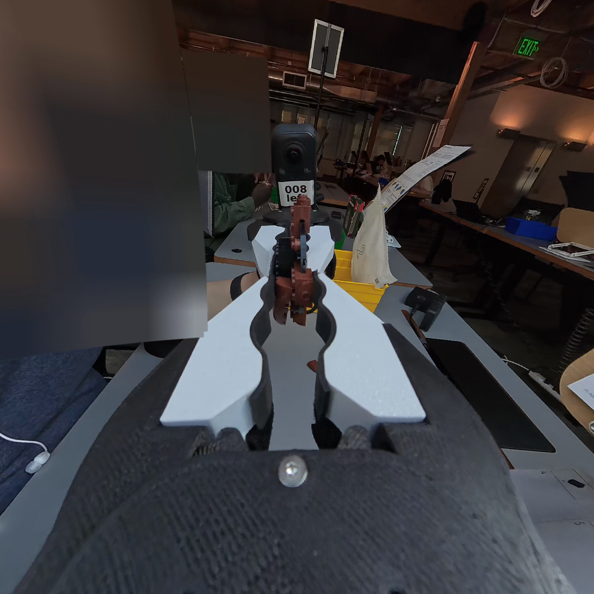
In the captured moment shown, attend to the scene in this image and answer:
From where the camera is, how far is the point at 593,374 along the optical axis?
28.4 centimetres

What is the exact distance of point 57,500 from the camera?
10.09 inches

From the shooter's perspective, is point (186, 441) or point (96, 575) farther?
point (186, 441)

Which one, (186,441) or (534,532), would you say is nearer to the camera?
(186,441)

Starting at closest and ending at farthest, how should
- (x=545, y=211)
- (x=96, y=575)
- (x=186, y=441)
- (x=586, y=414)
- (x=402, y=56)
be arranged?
(x=96, y=575) < (x=186, y=441) < (x=586, y=414) < (x=545, y=211) < (x=402, y=56)

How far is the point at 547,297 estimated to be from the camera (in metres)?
2.942

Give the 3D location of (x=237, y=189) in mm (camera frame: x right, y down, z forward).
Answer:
(-337, -609, 1408)

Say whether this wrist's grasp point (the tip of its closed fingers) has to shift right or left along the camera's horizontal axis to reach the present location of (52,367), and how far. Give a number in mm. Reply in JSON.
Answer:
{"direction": "left", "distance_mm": 280}

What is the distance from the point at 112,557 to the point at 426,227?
499.7cm

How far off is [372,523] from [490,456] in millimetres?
33

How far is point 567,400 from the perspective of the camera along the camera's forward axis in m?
0.300

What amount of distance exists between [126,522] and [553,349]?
2888 mm

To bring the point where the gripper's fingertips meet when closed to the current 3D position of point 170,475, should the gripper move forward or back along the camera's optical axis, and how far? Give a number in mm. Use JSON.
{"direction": "back", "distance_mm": 104}

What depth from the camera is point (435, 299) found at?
0.652 metres

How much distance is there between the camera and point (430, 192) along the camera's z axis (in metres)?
4.222

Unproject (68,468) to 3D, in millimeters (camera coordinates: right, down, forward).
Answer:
(-257, 192, 280)

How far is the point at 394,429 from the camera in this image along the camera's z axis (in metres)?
0.061

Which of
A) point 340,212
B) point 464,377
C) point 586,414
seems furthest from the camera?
point 340,212

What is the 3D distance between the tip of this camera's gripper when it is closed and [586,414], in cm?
37.8

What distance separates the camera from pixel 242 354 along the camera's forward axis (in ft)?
0.269

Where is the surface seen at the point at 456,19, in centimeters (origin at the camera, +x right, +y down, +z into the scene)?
(236.4, -411.2, 368.7)

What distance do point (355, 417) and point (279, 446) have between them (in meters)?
0.317

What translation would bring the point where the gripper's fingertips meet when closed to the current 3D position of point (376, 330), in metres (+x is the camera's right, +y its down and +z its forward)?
(0.031, 0.026, -0.061)

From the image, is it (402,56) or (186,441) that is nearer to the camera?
(186,441)

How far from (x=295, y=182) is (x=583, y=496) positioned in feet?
1.398

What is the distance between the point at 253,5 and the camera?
11.870ft

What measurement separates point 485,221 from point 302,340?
2.460 metres
